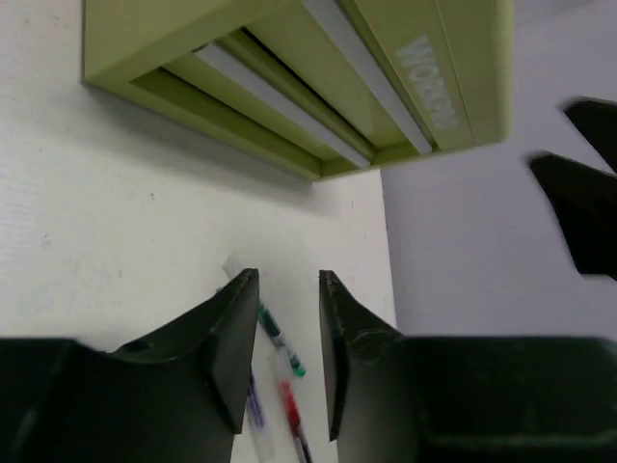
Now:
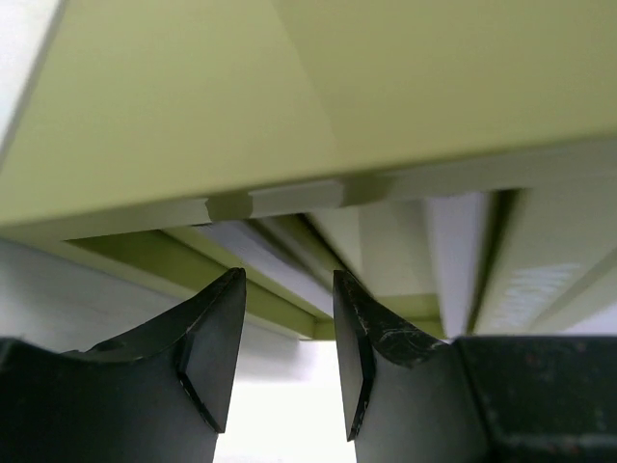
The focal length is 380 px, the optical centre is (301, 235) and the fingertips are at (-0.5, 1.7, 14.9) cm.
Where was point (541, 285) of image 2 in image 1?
[425, 65]
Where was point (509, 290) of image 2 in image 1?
[410, 76]
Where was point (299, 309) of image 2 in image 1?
[304, 151]
